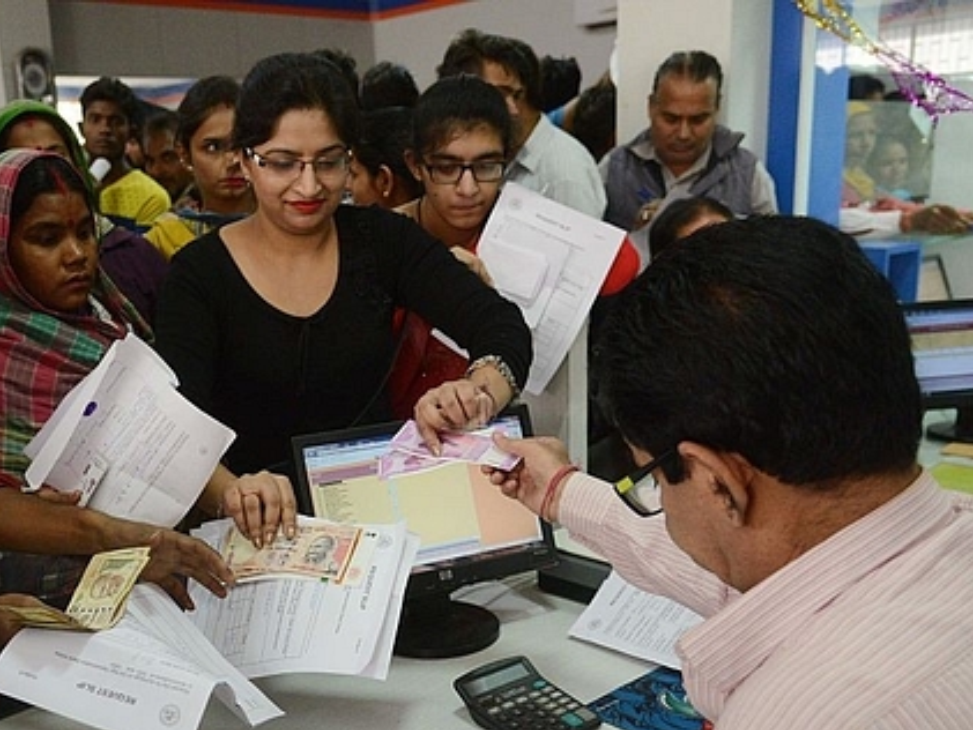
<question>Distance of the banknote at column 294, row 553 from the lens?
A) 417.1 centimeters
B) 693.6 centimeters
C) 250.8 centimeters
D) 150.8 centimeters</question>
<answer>D</answer>
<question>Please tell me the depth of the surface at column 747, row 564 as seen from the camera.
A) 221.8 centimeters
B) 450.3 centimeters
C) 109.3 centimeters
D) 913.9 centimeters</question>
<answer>C</answer>
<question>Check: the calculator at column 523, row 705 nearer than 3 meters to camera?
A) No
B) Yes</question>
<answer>B</answer>
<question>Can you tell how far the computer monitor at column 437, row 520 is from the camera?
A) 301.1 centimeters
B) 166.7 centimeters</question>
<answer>B</answer>
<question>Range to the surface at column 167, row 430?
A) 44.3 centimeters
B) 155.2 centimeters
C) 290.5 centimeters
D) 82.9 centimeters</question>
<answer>B</answer>
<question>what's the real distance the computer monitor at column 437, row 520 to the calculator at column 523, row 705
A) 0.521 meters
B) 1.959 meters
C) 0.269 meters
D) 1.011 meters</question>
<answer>C</answer>
